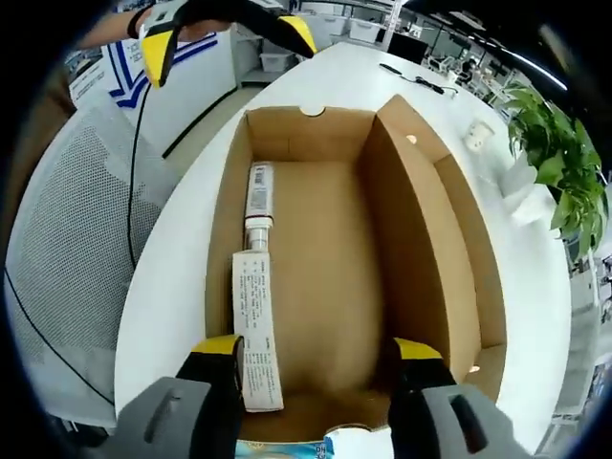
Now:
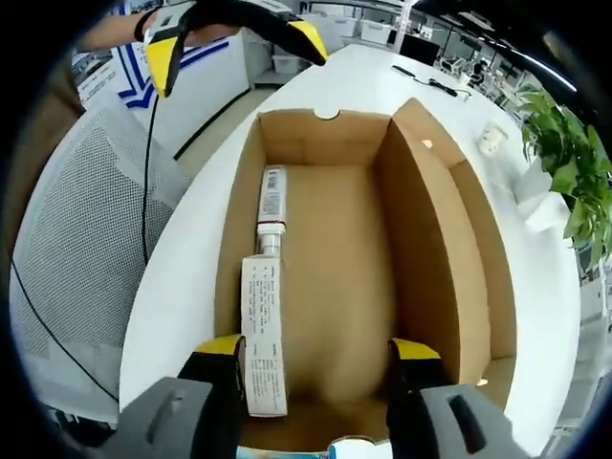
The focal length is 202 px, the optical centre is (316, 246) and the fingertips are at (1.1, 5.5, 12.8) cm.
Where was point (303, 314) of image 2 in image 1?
[294, 307]
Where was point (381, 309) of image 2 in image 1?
[369, 302]
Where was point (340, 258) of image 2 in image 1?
[328, 252]
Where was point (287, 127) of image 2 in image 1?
[274, 124]
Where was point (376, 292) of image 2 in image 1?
[364, 285]
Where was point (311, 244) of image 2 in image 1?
[298, 238]
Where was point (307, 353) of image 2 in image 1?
[299, 345]
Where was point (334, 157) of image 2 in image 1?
[319, 153]
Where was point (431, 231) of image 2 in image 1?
[417, 225]
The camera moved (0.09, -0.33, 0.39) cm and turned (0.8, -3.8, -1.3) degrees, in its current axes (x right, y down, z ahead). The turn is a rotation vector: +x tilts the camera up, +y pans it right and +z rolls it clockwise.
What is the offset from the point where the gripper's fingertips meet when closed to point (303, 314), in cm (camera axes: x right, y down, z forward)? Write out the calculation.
Match in image 1: (294, 307)
Lens distortion: small
With the camera's turn undone = (294, 307) rotated by (-0.8, 3.8, 1.3) degrees = (306, 309)
Disparity in y = 309 - 314 = -5 px, too small to triangulate
Depth by eye ≈ 18.4 cm
Right of the camera ≈ -1.2 cm
Down from the camera ≈ 6.4 cm
Offset = (right, down, depth) - fingertips = (-1.2, 6.4, 18.4) - (1.1, 5.5, 12.8) = (-2.3, 0.9, 5.6) cm
If I closed now, would that point be between the fingertips? no
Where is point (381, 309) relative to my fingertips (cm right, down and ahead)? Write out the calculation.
Match in image 1: (369, 302)
Lens distortion: small
With the camera's turn undone = (369, 302) rotated by (-0.8, 3.8, 1.3) degrees = (382, 308)
Disparity in x = 382 - 381 = 1 px, too small to triangulate
Depth by eye ≈ 18.9 cm
Right of the camera ≈ 6.5 cm
Down from the camera ≈ 6.3 cm
Offset = (right, down, depth) - fingertips = (6.5, 6.3, 18.9) - (1.1, 5.5, 12.8) = (5.4, 0.8, 6.1) cm
If I closed now, would that point be between the fingertips? no
